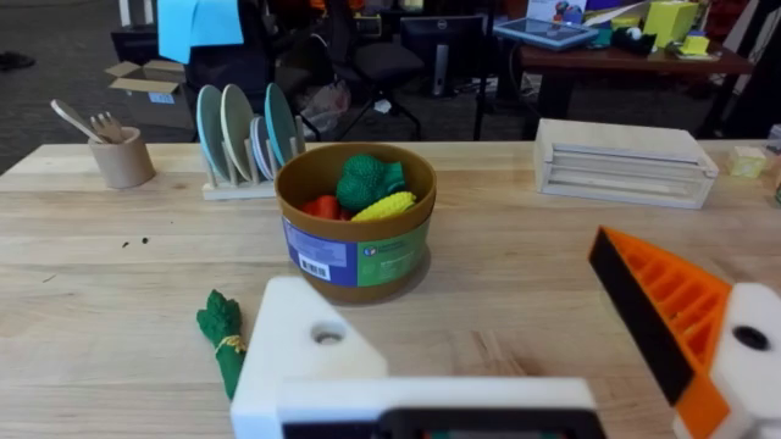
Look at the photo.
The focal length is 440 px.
**Question:** Before the grasp: does the bucket fit within a 20 cm grip aperture? Write 1 for yes and 0 for no.
**Answer:** 1

**Question:** Estimate, in the real 3D scene, the distance from the bucket located at (356, 249) to the dark green vegetable located at (222, 335). (Unit: cm)
**Answer:** 12 cm

